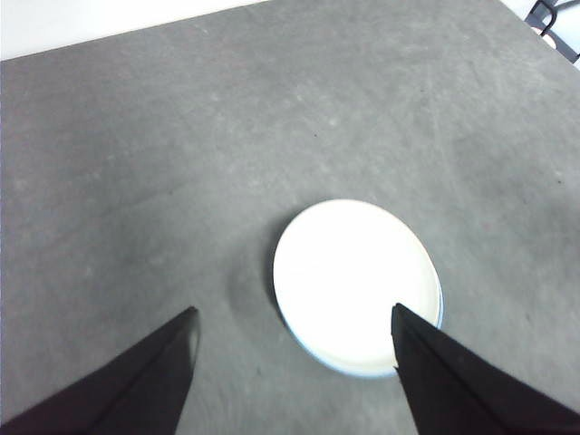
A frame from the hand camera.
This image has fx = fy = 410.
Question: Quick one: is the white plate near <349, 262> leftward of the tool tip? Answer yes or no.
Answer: No.

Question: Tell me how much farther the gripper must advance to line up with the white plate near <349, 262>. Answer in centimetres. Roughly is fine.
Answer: 35

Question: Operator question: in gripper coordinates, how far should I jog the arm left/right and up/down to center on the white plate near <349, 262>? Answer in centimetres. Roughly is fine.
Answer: 6 to the right, 16 down

